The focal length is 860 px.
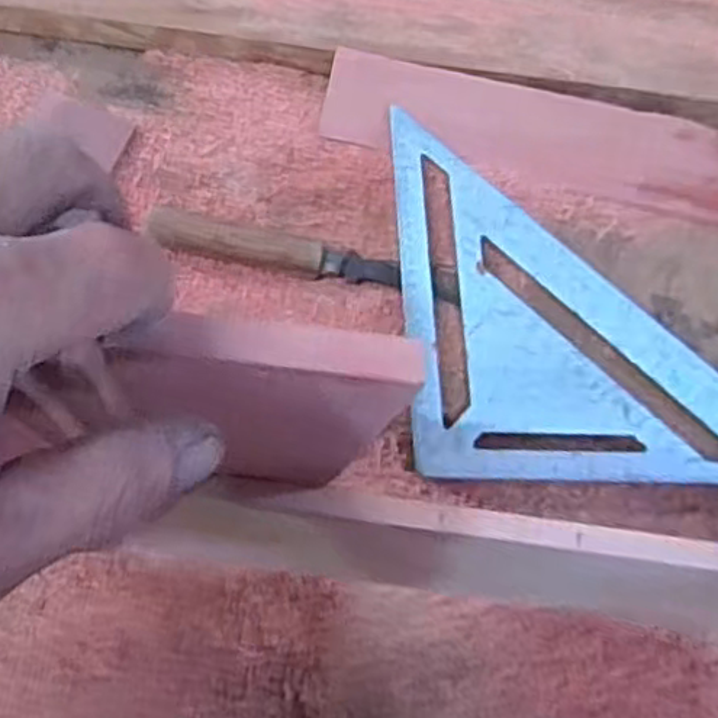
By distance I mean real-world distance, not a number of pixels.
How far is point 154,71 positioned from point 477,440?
421 mm

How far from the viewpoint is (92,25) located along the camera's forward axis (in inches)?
28.27

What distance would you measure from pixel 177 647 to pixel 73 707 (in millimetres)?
81

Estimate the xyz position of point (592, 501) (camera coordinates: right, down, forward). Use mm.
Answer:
(160, 94, 703)

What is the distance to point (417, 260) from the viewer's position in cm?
70.1

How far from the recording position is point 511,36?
2.466 ft

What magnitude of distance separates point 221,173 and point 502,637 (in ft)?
1.338

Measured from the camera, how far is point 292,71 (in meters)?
0.750

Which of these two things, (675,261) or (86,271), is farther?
(675,261)

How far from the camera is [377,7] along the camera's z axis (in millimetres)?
736

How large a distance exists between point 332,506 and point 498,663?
0.251m

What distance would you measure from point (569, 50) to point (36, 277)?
2.292 ft

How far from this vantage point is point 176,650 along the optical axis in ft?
2.068

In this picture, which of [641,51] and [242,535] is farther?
[641,51]

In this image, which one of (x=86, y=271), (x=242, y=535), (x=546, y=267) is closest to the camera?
(x=86, y=271)

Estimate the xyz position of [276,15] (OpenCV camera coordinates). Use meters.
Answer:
(-0.071, -0.307, 0.728)

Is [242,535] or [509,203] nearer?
[242,535]

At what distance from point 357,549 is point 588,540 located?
4.70 inches

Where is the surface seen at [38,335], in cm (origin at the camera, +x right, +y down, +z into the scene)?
(-6.0, -0.4, 15.4)

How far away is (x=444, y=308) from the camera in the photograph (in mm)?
708

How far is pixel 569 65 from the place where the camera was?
753 mm

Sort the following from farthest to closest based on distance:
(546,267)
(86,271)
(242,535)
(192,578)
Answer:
(546,267) > (192,578) > (242,535) > (86,271)

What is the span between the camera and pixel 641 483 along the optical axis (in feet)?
2.317
